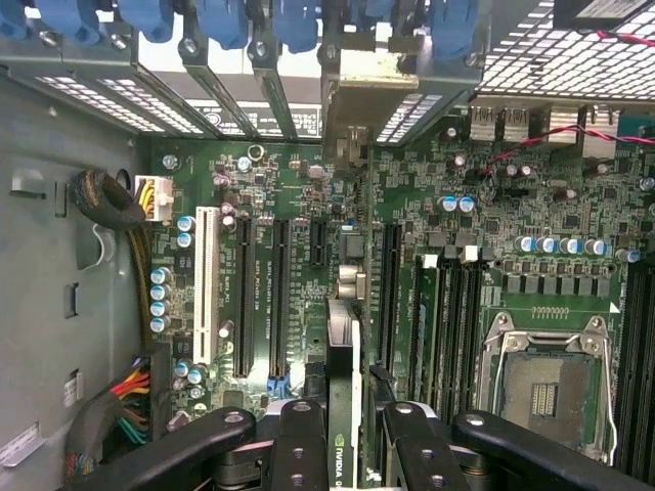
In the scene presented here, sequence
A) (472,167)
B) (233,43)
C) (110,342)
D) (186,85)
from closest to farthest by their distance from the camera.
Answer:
(233,43) → (186,85) → (110,342) → (472,167)

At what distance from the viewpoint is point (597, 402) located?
0.23 meters

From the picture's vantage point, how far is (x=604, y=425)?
0.23 m

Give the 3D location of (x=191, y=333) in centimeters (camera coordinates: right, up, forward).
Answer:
(-7.7, -4.8, 23.1)

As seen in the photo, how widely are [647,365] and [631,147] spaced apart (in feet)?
0.42

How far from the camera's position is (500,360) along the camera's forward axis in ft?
0.69

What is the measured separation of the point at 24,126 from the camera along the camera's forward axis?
0.14m

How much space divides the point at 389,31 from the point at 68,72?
3.88 inches

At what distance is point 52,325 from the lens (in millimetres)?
160

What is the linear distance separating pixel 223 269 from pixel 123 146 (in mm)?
83

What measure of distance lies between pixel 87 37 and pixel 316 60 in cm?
6.4

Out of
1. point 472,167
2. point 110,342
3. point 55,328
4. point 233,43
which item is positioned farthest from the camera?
point 472,167

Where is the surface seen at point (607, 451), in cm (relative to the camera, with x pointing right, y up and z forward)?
(16.6, -11.9, 23.5)

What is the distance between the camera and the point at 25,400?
0.479 ft

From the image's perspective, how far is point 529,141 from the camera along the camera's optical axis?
18.2 cm

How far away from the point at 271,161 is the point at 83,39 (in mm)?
121

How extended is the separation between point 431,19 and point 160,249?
182 mm

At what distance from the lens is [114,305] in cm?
20.4

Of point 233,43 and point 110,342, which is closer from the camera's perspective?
point 233,43

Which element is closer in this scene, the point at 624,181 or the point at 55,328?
the point at 55,328

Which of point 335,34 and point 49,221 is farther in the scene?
point 49,221

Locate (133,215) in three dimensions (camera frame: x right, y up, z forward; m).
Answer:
(-0.087, 0.016, 0.180)

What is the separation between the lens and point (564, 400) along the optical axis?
0.767ft
